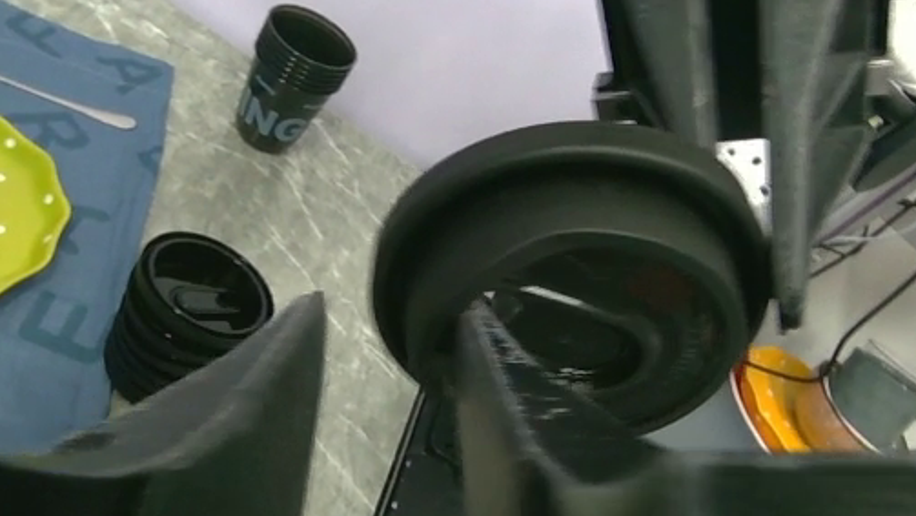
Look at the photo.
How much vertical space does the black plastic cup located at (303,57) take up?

12.2 cm

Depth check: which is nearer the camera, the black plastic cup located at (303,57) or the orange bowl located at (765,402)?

the black plastic cup

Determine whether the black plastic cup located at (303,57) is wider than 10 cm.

no

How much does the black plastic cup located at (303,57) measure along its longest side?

14.1 cm

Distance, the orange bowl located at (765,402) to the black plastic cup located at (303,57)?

63.3 cm

